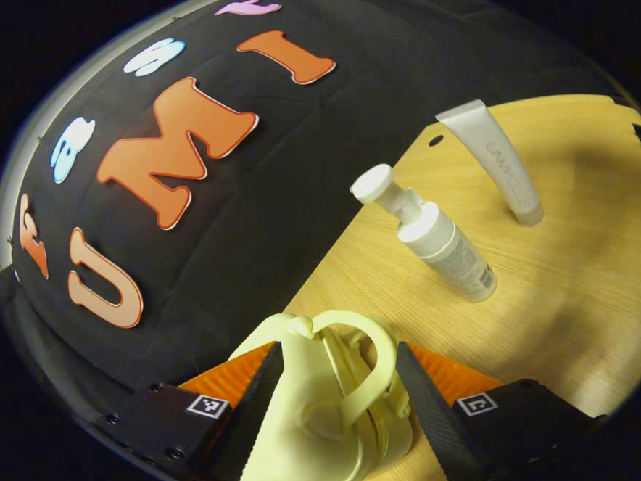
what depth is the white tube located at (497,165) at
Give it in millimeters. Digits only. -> 160
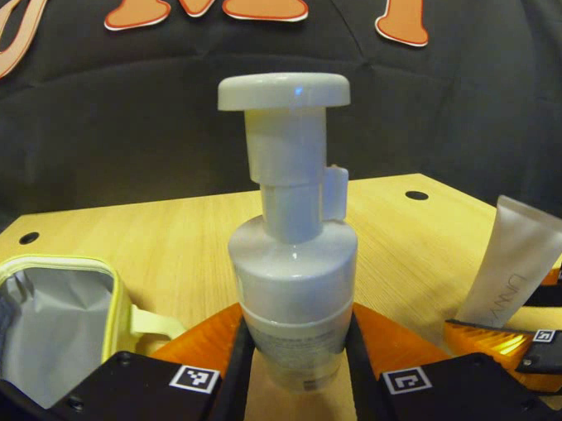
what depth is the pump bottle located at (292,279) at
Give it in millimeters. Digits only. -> 83
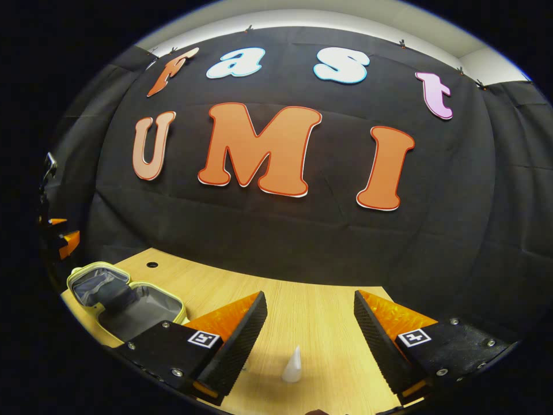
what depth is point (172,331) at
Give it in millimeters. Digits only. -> 65
